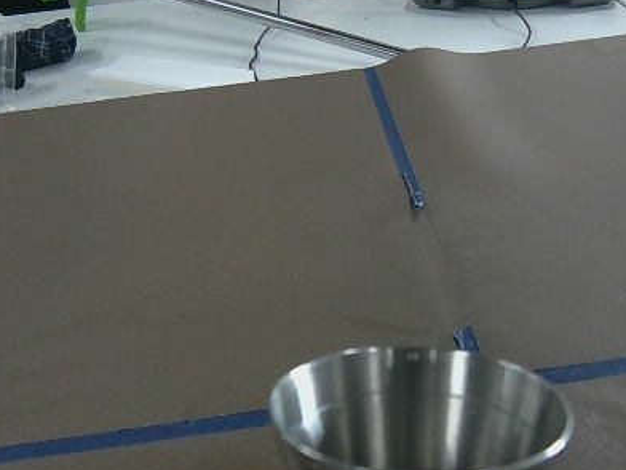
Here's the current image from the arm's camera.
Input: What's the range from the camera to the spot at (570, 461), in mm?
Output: 293mm
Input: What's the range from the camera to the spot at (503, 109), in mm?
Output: 564mm
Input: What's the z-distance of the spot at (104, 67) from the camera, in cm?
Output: 104.3cm
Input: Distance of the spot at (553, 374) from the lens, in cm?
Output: 33.3cm
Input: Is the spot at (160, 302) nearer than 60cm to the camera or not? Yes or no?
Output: yes
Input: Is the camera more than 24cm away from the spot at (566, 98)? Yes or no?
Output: yes
